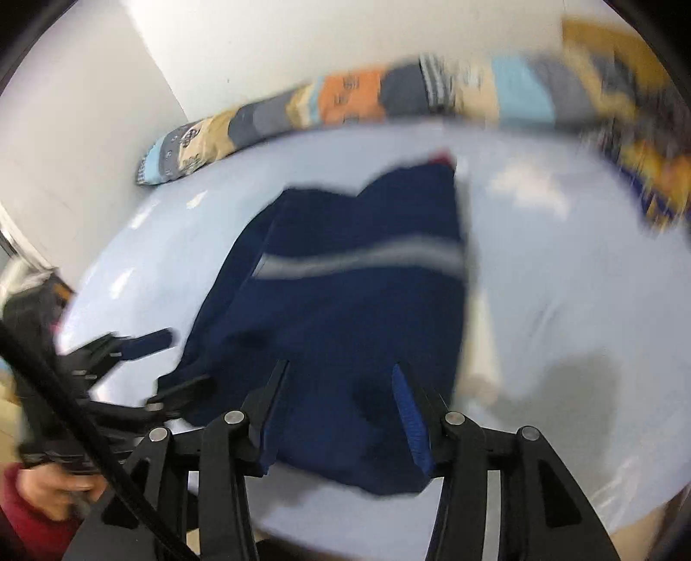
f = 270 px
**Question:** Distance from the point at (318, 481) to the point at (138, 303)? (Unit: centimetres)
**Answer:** Close to 46.5 cm.

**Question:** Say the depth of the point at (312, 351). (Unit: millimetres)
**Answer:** About 201 mm from the camera.

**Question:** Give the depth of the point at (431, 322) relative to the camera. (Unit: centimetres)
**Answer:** I'd say 18.4 cm.

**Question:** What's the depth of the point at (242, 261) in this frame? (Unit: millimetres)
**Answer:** Roughly 285 mm.

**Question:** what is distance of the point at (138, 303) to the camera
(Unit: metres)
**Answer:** About 0.409 m from the camera.

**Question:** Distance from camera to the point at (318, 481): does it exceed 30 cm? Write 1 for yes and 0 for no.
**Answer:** 0

